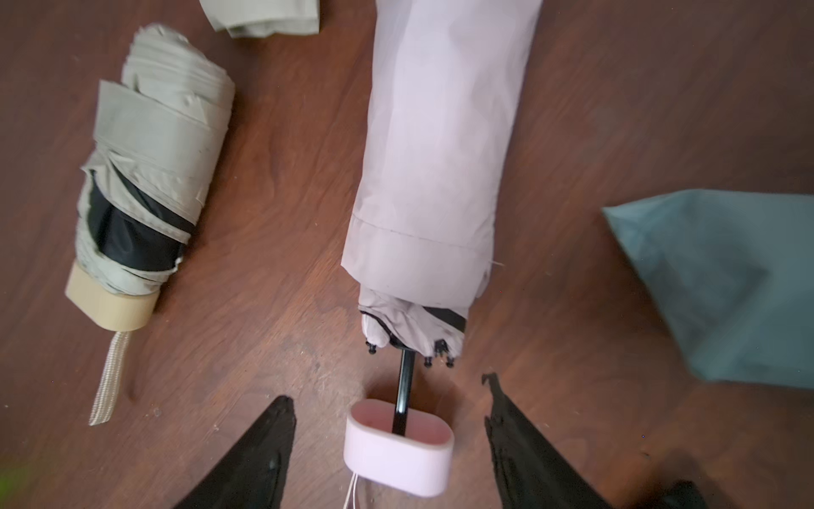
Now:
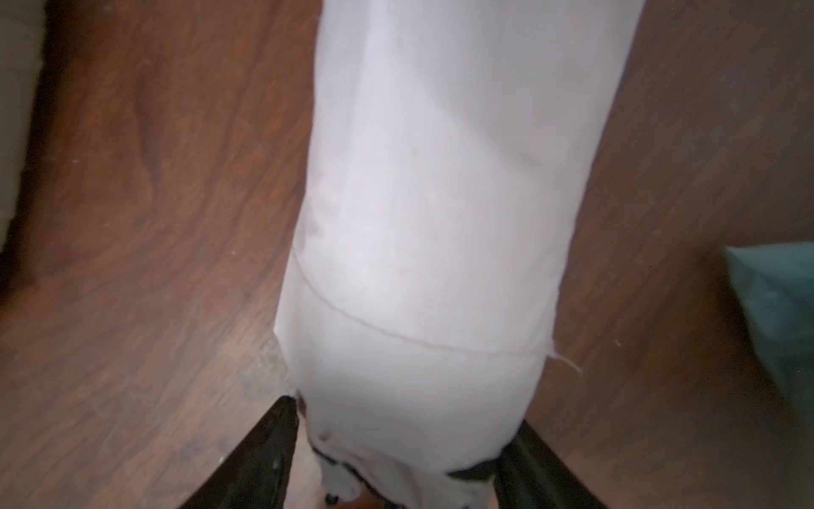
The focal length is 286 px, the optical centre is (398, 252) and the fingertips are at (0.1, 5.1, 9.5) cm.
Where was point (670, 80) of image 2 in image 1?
[564, 115]
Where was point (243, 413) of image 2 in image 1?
[317, 321]
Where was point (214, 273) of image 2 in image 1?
[305, 236]
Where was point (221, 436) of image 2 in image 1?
[303, 336]
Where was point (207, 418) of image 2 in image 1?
[296, 325]
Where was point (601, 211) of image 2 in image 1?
[530, 192]
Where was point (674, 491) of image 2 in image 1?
[599, 378]
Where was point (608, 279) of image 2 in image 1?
[537, 232]
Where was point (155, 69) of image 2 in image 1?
[280, 128]
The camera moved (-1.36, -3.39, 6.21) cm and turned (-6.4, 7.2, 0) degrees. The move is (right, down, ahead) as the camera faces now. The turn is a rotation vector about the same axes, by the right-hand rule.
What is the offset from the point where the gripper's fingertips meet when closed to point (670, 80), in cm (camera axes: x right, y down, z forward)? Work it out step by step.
Match in image 1: (564, 115)
Lens distortion: small
With the camera's turn undone = (564, 115) rotated by (6.4, -7.2, 0) degrees = (527, 84)
Disparity in x = 527 − 670 = -143 px
Pixels from centre = 527 − 398 = 129 px
Depth = (focal length × move right − pixels from centre × move ahead) ÷ disparity = (286 × (-1.36) − 129 × 6.21) ÷ (-143) = (-388.96 − 801.09) ÷ (-143) = -1190.05 ÷ (-143) = 8.3 cm
Right of the camera ≈ 8.0 cm
Down from the camera ≈ -4.7 cm
Offset = (right, down, depth) − fingertips = (8.0, -4.7, 8.3) − (0.1, 5.1, 9.5) = (7.9, -9.8, -1.2) cm
Between the fingers? no
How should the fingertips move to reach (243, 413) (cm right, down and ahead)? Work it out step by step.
Match in image 1: (317, 321)
Lens distortion: small
With the camera's turn undone = (317, 321) rotated by (6.4, -7.2, 0) degrees = (279, 290)
Disparity in y = 290 − 413 = -123 px
Pixels from centre = 290 − 252 = 38 px
Depth = (focal length × move down − pixels from centre × move ahead) ÷ disparity = (286 × (-3.39) − 38 × 6.21) ÷ (-123) = (-969.54 − 235.98) ÷ (-123) = -1205.52 ÷ (-123) = 9.8 cm
Right of the camera ≈ -5.3 cm
Down from the camera ≈ 5.2 cm
Offset = (right, down, depth) − fingertips = (-5.3, 5.2, 9.8) − (0.1, 5.1, 9.5) = (-5.4, 0.1, 0.3) cm
Between the fingers? no
